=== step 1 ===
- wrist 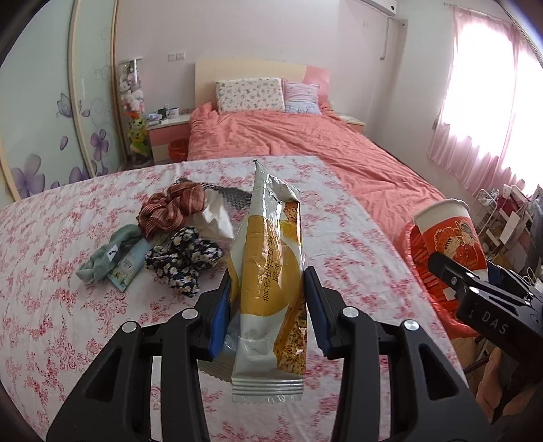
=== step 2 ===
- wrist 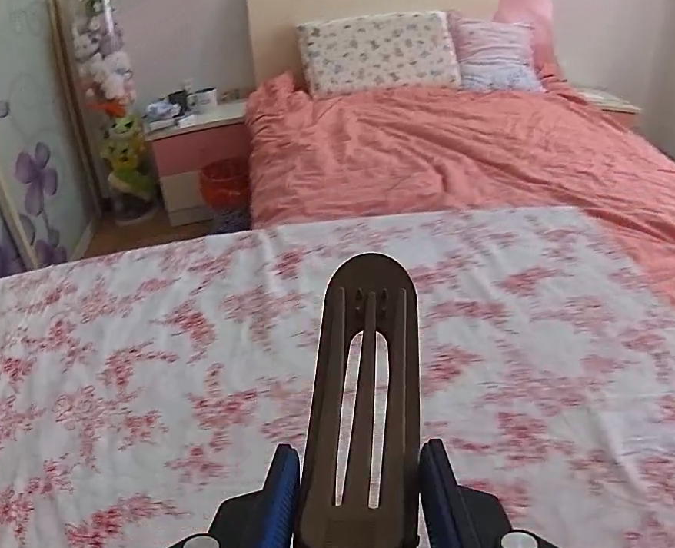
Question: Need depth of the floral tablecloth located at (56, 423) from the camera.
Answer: Estimated at 0.266 m.

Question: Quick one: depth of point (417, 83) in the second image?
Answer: Depth: 1.887 m.

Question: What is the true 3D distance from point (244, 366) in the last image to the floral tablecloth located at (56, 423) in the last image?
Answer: Close to 0.138 m.

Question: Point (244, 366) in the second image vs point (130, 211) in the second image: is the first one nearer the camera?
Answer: Yes

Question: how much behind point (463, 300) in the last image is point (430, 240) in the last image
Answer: Estimated 0.074 m.

